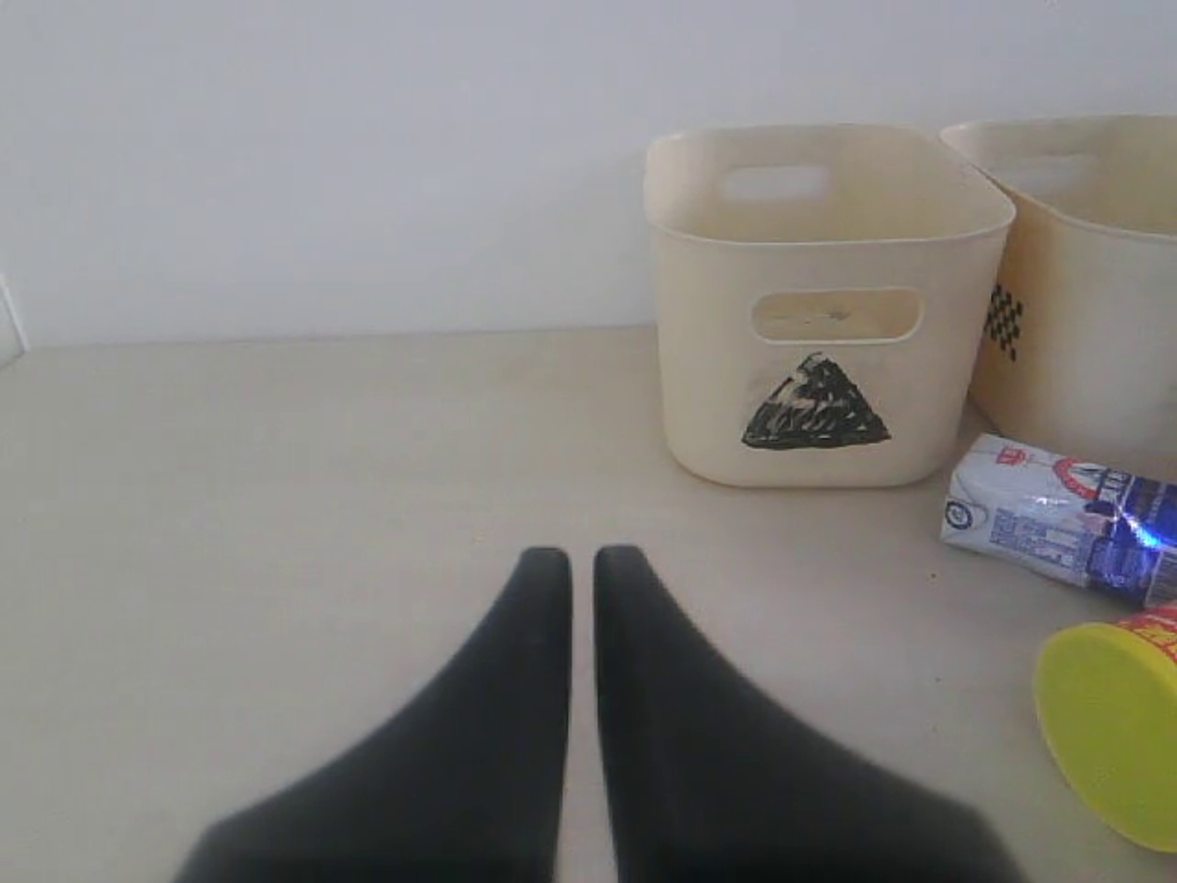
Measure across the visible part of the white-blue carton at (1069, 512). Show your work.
Physical size ≈ 5.2 cm
Opposite edges: (1051, 578), (1083, 463)
Apparent size = √((1083 − 1051)² + (578 − 463)²) = 119 px
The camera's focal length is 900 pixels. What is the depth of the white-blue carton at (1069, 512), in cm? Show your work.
Distance from the camera = focal length × physical size ÷ apparent size = 900 × 5.2 ÷ 119 = 39.3 cm
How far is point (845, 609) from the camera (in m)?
0.397
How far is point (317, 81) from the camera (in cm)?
59.5
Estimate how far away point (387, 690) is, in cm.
36.6
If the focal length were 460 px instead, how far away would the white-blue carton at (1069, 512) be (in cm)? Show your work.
Distance from the camera = focal length × physical size ÷ apparent size = 460 × 5.2 ÷ 119 = 20.1 cm
